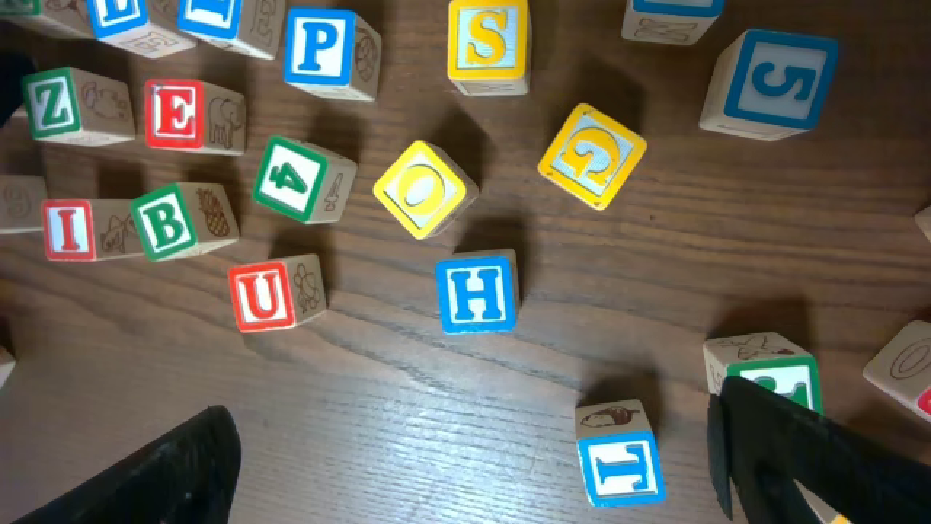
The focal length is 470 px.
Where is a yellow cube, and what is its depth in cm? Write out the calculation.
Pixel: (597, 150)
Edge pixels: (569, 191), (615, 122)
Size in the image = √((615 - 569)² + (191 - 122)²) = 83 px
Physical size ≈ 3.0 cm
Depth = focal length · physical size / size in the image = 470 · 3.0 / 83 = 17.0 cm
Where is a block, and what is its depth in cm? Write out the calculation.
Pixel: (425, 189)
Edge pixels: (397, 162), (453, 218)
Size in the image = √((453 - 397)² + (218 - 162)²) = 79 px
Physical size ≈ 3.2 cm
Depth = focal length · physical size / size in the image = 470 · 3.2 / 79 = 19.0 cm
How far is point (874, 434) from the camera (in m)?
0.19
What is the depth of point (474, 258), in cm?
18.9
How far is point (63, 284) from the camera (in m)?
0.27
